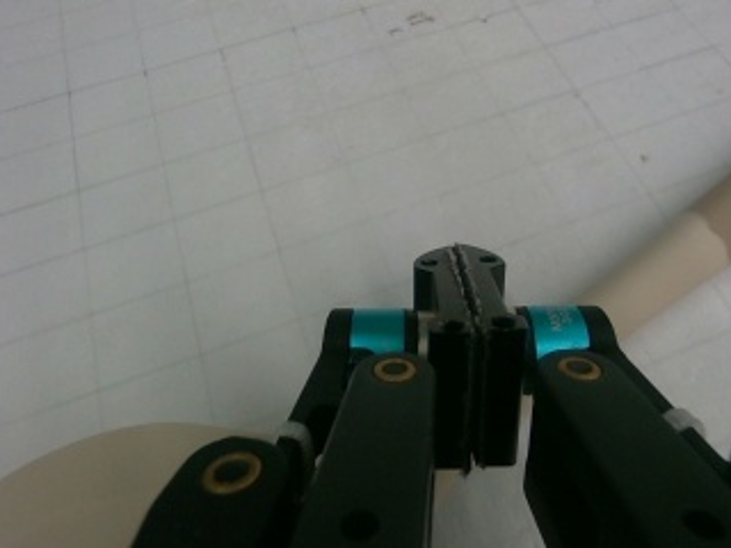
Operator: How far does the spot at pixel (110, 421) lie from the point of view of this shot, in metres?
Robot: 0.114 metres
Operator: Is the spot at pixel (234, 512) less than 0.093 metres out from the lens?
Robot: Yes
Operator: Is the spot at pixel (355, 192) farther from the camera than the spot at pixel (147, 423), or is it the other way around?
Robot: The spot at pixel (355, 192)
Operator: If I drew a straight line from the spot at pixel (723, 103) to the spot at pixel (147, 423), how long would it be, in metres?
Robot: 0.172 metres
